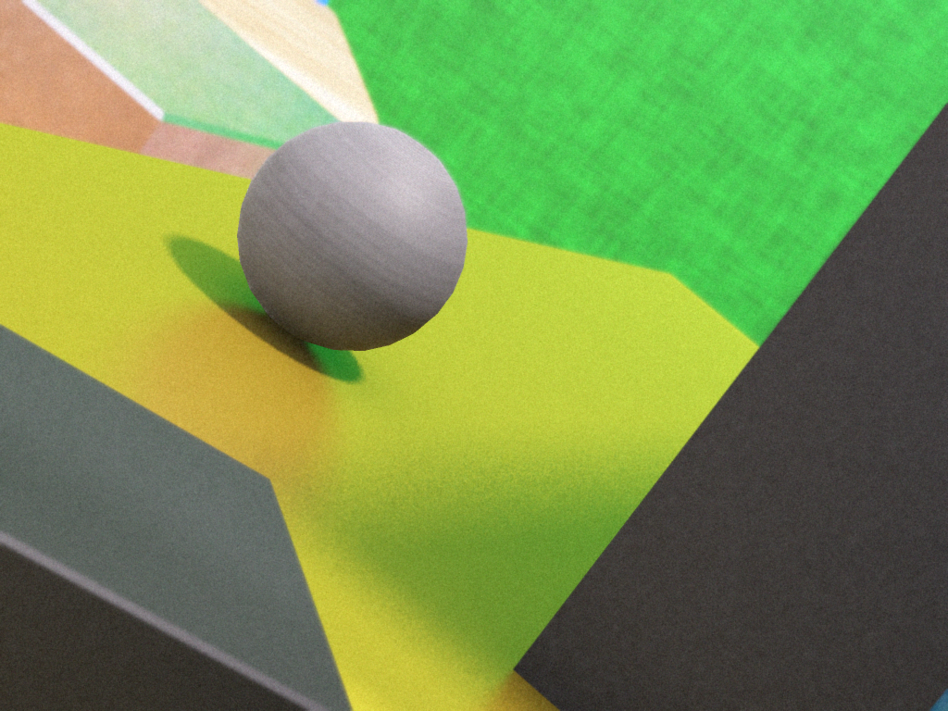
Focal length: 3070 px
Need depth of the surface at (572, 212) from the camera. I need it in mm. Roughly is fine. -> Roughly 3619 mm
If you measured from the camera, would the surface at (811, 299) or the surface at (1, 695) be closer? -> The surface at (1, 695)
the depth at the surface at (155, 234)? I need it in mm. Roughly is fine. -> Roughly 573 mm
